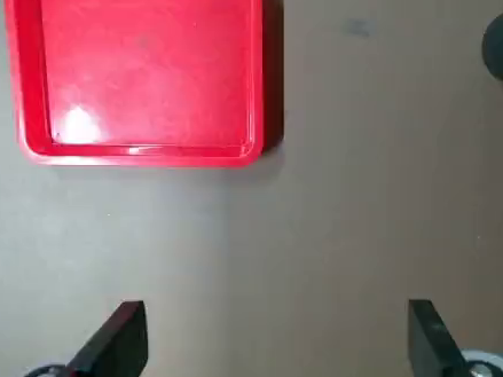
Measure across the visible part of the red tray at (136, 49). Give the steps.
Actual size: about 32.9 cm
Opposite edges: (10, 62), (261, 60)
Apparent size = sqrt((261 - 10)^2 + (62 - 60)^2) = 251 px
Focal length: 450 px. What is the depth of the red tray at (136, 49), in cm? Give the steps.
Depth = focal length * actual size / apparent size = 450 * 32.9 / 251 = 59.0 cm
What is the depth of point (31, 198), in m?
0.628
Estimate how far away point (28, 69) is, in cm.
58.1
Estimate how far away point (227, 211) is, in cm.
61.3
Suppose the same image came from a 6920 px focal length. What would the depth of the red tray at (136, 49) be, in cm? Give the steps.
Depth = focal length * actual size / apparent size = 6920 * 32.9 / 251 = 907.0 cm
